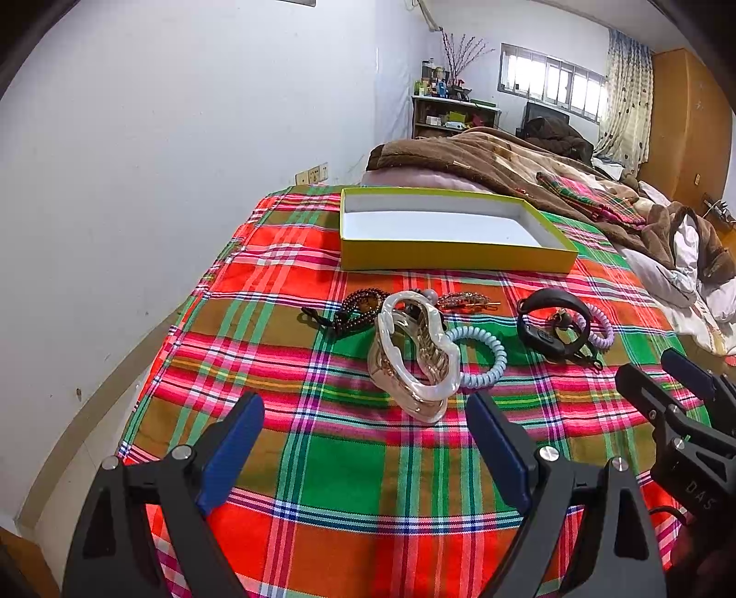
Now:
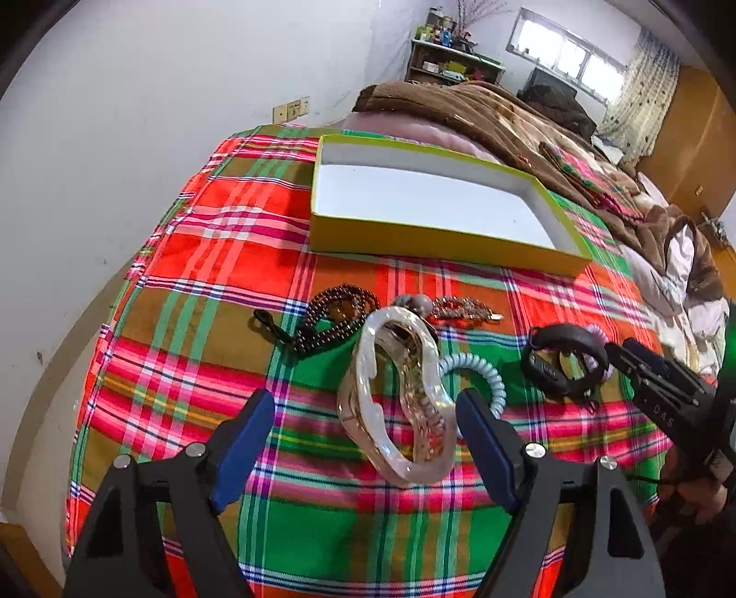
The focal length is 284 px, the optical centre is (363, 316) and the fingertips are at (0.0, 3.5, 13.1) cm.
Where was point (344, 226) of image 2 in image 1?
[366, 248]
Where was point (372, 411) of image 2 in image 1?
[393, 351]
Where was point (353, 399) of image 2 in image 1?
[379, 354]
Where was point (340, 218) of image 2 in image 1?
[362, 242]
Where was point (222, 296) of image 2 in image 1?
[276, 301]
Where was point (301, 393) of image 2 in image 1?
[339, 360]
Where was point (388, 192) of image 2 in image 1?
[401, 228]
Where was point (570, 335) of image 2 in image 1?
[554, 295]
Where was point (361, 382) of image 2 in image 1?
[383, 333]
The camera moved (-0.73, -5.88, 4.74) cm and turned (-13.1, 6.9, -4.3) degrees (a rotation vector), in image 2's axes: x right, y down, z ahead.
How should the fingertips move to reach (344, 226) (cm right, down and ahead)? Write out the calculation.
In image 1: (366, 248)
Lens distortion: small
With the camera's turn undone = (366, 248) rotated by (13.1, -6.9, 4.3) degrees = (338, 173)
Shift in y = 173 - 226 = -53 px
Pixels from centre = 173 - 316 = -143 px
Depth = (focal length × move down - pixels from centre × move ahead) / shift = (284 × (-5.88) - (-143) × 4.74) / (-53) = (-1669.92 - (-677.82)) / (-53) = -992.1 / (-53) = 18.7 cm
Right of the camera ≈ -1.3 cm
Down from the camera ≈ -6.2 cm
Offset = (right, down, depth) - fingertips = (-1.3, -6.2, 18.7) - (0.0, 3.5, 13.1) = (-1.3, -9.7, 5.6) cm
Would closing now pinch that exact spot? no
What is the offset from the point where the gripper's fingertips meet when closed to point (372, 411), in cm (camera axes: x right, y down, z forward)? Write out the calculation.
In image 1: (393, 351)
Lens distortion: small
With the camera's turn undone = (393, 351) rotated by (13.1, -6.9, 4.3) degrees = (358, 287)
Shift in y = 287 - 411 = -124 px
Pixels from centre = 287 - 316 = -29 px
Depth = (focal length × move down - pixels from centre × move ahead) / shift = (284 × (-5.88) - (-29) × 4.74) / (-124) = (-1669.92 - (-137.46)) / (-124) = -1532.46 / (-124) = 12.4 cm
Right of the camera ≈ 0.4 cm
Down from the camera ≈ 4.3 cm
Offset = (right, down, depth) - fingertips = (0.4, 4.3, 12.4) - (0.0, 3.5, 13.1) = (0.4, 0.8, -0.7) cm
Would closing now pinch that exact spot? yes
